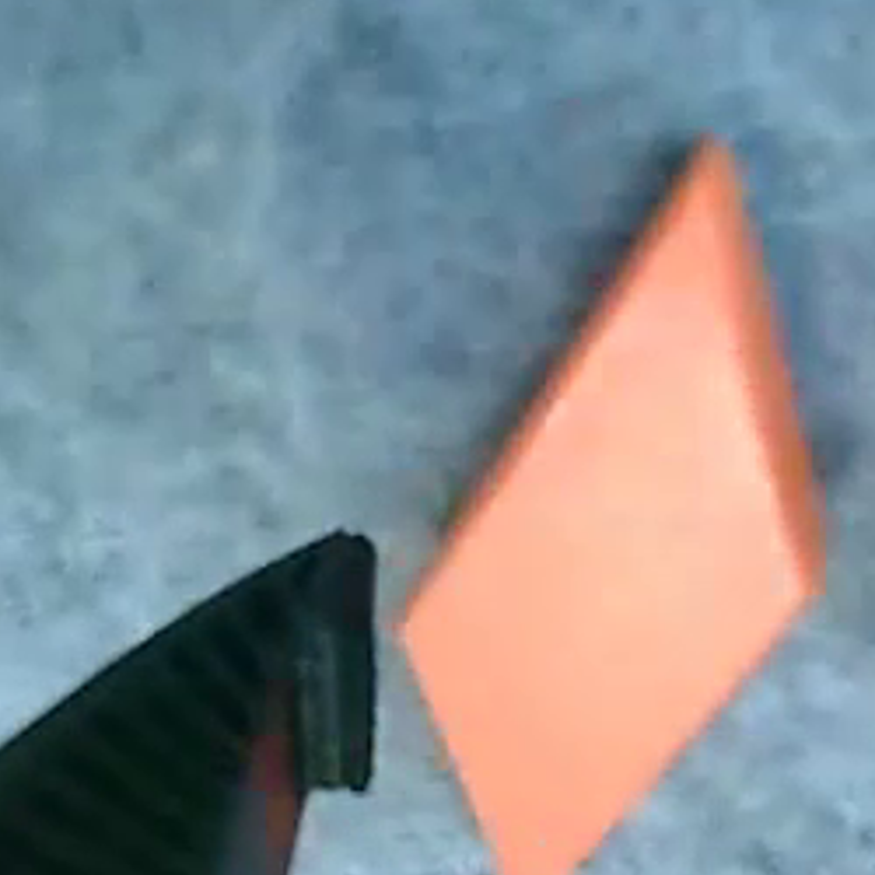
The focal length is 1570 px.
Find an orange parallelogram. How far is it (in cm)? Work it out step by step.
Position in the image: (628, 533)
Opposite edges: (502, 450), (784, 633)
Size in pixels = √((784 - 502)² + (633 - 450)²) = 336 px
Actual size ≈ 2.5 cm
Depth = focal length · actual size / size in pixels = 1570 · 2.5 / 336 = 11.7 cm
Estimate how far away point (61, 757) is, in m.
0.096
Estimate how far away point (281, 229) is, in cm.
12.7
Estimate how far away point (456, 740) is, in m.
0.136
